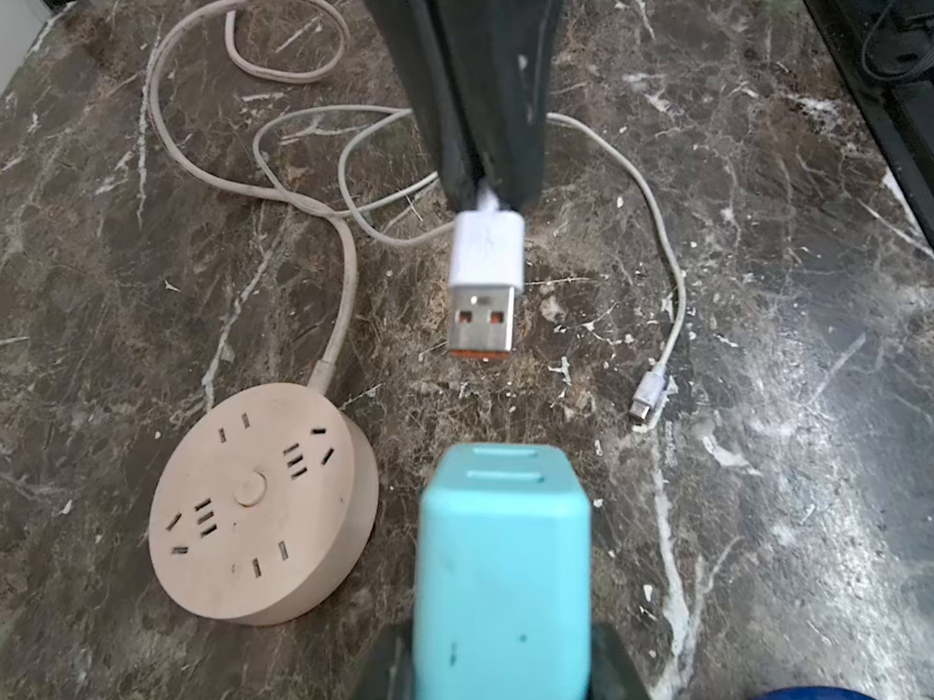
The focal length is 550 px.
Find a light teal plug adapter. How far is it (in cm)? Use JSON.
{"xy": [499, 639], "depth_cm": 7.8}
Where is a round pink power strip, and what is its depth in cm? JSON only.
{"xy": [267, 491], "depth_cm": 24.8}
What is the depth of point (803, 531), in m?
0.224
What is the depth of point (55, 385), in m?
0.343
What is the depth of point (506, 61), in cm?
9.7
